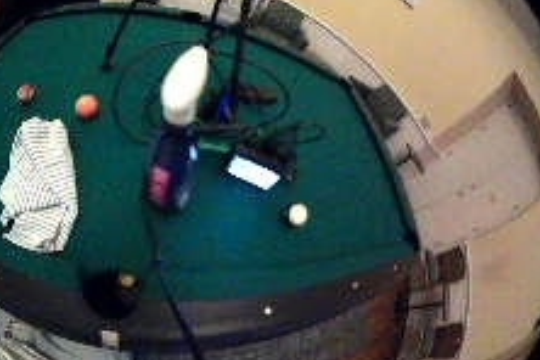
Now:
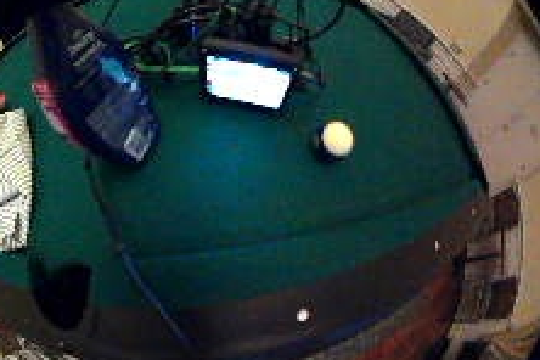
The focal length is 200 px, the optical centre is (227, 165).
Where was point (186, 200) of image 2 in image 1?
[202, 238]
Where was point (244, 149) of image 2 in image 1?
[240, 211]
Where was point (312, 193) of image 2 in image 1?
[275, 244]
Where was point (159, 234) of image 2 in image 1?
[183, 257]
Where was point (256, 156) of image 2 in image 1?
[247, 217]
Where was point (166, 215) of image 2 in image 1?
[189, 245]
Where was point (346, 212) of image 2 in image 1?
[294, 258]
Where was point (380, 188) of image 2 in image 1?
[320, 246]
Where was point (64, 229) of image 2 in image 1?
[109, 245]
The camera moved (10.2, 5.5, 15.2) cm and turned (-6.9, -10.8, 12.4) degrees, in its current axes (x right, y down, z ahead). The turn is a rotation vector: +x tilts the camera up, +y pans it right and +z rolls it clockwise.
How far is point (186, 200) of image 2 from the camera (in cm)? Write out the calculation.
Match in image 1: (202, 238)
Lens distortion: small
Without the rotation = (202, 238) rotated by (6.9, 10.8, -12.4) degrees = (253, 211)
Disparity in x = 253 - 186 = 67 px
Pixels from centre = 253 - 227 = 26 px
Depth = (focal length * move right - pixels from centre * move ahead) / disparity = (200 * 10.2 - 26 * 15.2) / 67 = (2040 - 395.2) / 67 = 1644.8 / 67 = 24.5 cm
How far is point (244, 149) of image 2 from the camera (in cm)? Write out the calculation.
Match in image 1: (240, 211)
Lens distortion: small
Without the rotation = (240, 211) rotated by (6.9, 10.8, -12.4) degrees = (285, 179)
Disparity in x = 285 - 244 = 41 px
Pixels from centre = 285 - 227 = 58 px
Depth = (focal length * move right - pixels from centre * move ahead) / disparity = (200 * 10.2 - 58 * 15.2) / 41 = (2040 - 881.6) / 41 = 1158.4 / 41 = 28.3 cm
